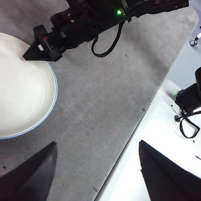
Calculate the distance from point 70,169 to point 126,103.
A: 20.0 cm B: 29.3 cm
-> A
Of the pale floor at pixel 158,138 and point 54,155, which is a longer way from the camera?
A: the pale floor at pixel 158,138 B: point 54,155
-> A
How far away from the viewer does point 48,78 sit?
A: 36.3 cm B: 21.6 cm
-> A
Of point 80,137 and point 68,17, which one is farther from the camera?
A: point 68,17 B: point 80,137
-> B
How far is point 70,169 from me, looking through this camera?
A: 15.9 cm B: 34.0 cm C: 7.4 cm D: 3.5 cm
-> B
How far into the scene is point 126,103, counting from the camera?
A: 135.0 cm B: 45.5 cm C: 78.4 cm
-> B
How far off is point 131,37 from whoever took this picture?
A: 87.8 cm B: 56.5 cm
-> B
